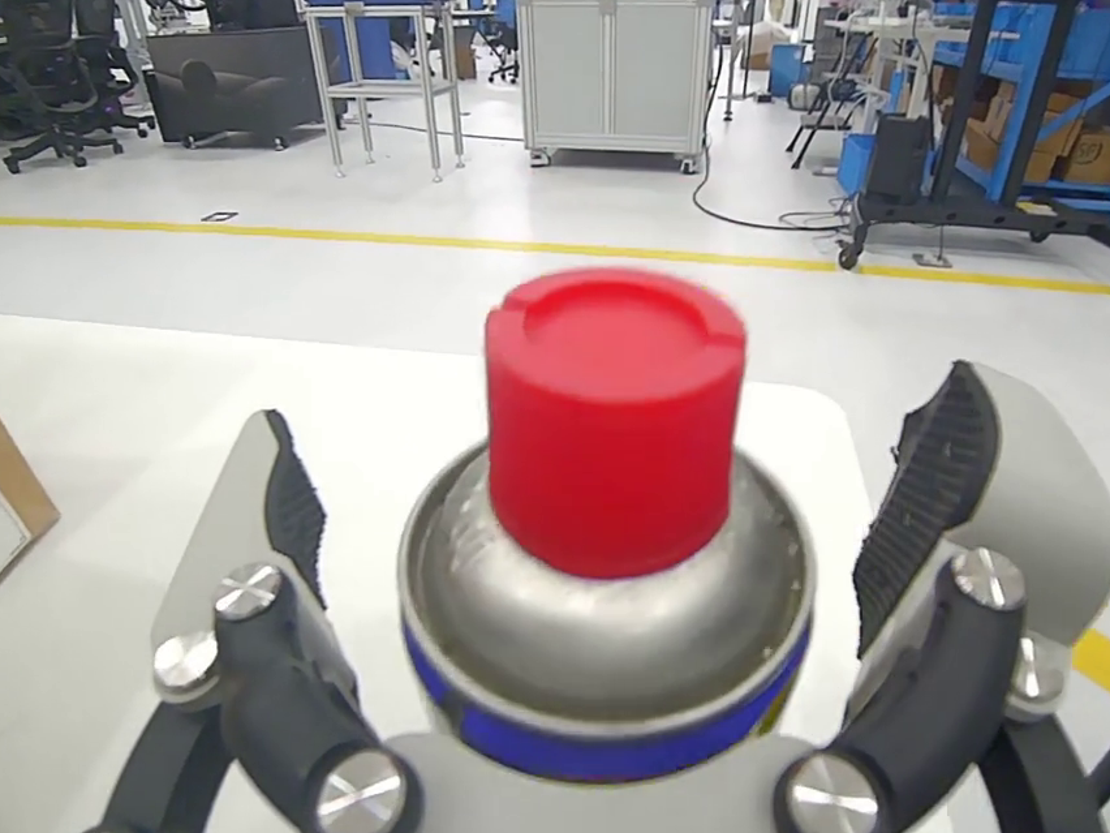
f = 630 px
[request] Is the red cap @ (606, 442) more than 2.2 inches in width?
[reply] no
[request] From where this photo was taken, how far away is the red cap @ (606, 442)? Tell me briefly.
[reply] The z-distance from the camera to the red cap @ (606, 442) is 66 millimeters.
